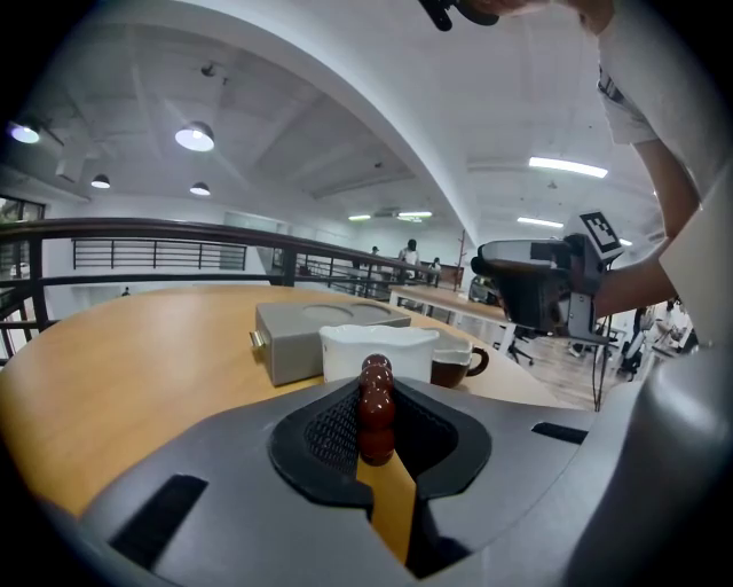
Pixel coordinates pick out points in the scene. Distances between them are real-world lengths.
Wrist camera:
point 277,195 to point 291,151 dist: 1.95 meters
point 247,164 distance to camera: 3.67 meters
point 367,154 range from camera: 3.31 meters
